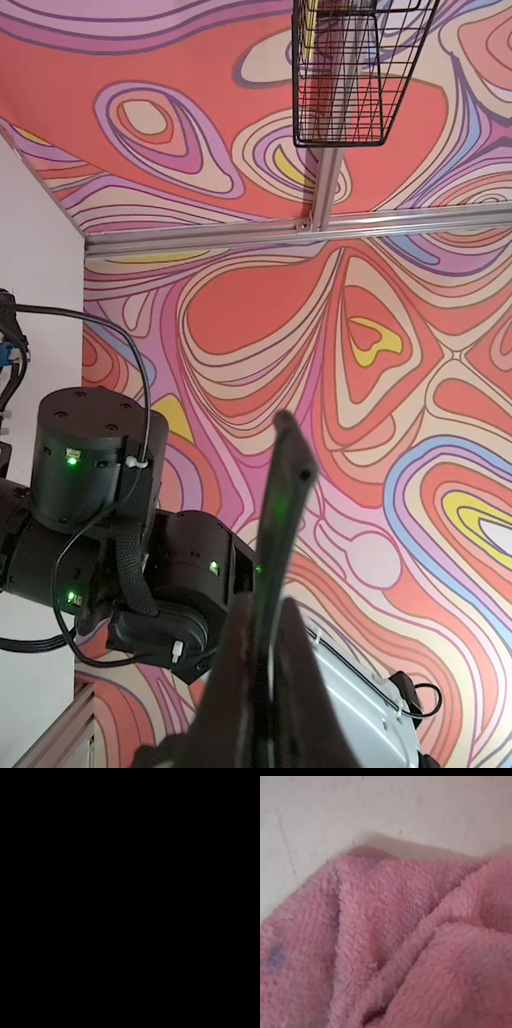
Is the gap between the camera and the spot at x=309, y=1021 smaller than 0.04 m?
No.
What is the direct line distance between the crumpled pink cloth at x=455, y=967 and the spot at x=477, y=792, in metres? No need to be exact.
0.07 m.
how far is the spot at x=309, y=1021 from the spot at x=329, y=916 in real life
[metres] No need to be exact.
0.03 m.
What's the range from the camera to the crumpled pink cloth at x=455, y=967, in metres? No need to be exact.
0.08 m.
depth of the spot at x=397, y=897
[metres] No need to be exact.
0.09 m.
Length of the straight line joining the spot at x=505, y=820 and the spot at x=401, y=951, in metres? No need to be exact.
0.07 m.
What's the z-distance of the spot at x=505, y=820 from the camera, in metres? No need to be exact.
0.11 m.
